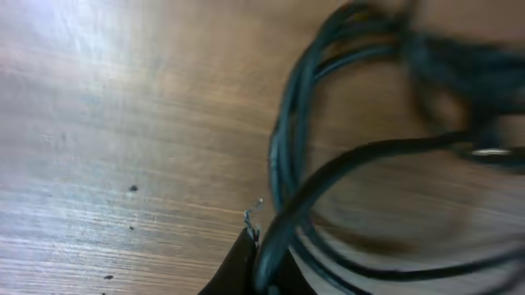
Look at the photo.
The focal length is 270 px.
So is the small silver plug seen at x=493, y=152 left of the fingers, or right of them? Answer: From what I can see, right.
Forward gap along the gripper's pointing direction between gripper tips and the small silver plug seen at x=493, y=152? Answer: Roughly 65 millimeters.
